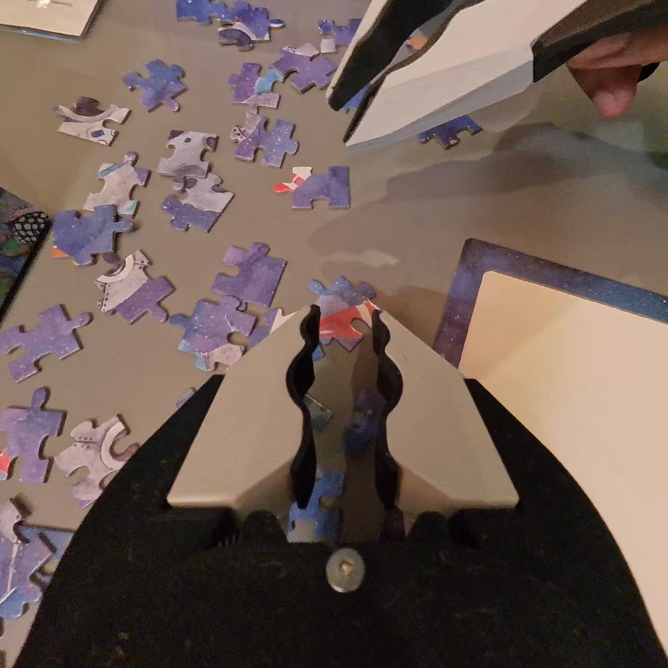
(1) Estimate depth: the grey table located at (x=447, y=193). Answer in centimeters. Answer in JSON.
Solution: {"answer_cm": 18.5}
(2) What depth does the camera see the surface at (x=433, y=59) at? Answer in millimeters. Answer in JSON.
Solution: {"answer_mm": 102}
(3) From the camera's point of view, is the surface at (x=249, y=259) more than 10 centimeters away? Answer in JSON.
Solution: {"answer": true}
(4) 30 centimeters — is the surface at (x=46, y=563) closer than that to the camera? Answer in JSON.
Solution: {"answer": true}
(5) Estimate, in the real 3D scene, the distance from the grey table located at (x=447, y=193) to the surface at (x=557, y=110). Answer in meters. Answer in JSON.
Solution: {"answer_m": 0.093}
